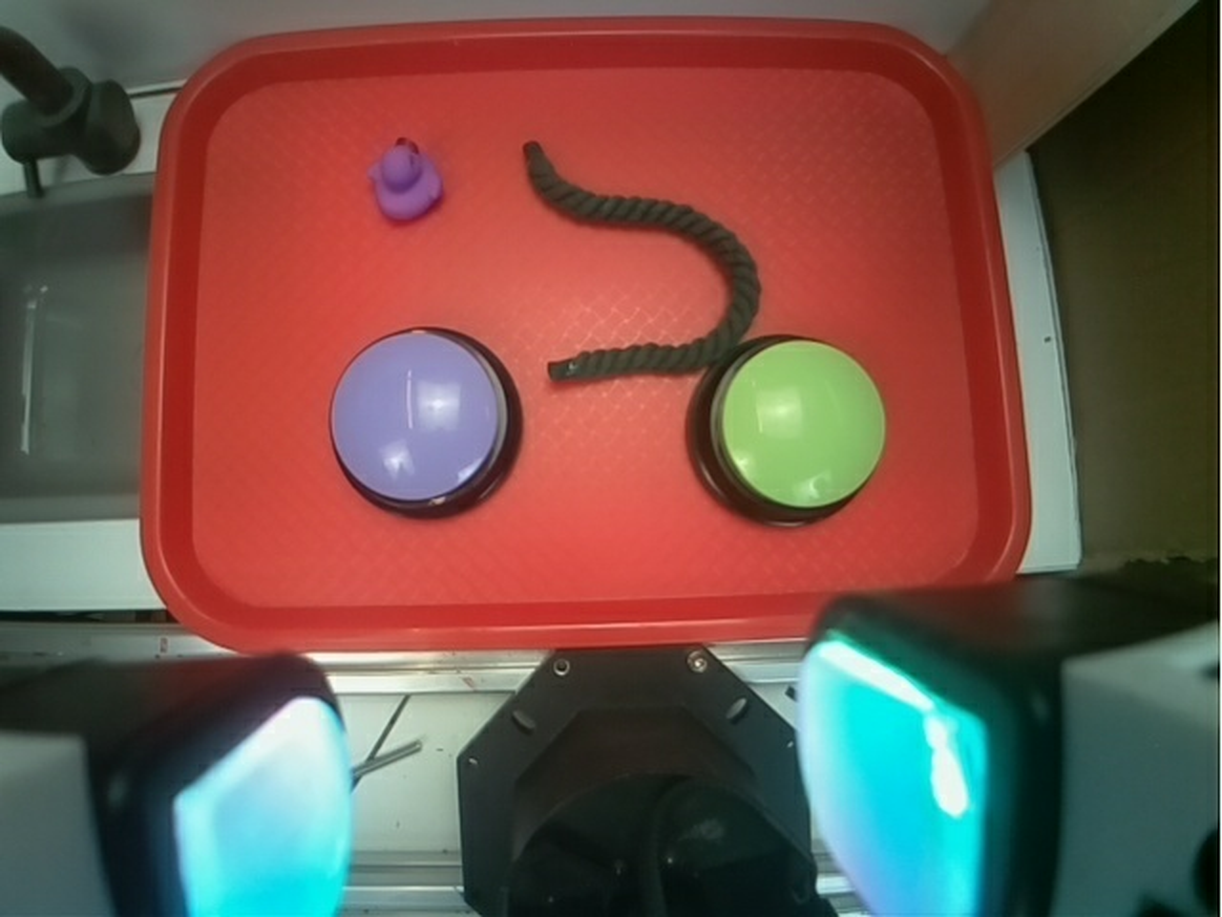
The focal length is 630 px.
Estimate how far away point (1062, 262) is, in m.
0.305
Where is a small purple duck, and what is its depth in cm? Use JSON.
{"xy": [405, 182], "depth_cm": 28.1}
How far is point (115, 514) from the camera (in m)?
0.293
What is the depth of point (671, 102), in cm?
30.6
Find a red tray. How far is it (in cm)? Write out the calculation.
Pixel: (573, 575)
Endpoints: (148, 347), (1010, 318)
Size in pixels = √((1010 - 148)² + (347 - 318)²) = 862 px
Physical size ≈ 40.5 cm
Depth = focal length · physical size / size in pixels = 630 · 40.5 / 862 = 29.6 cm
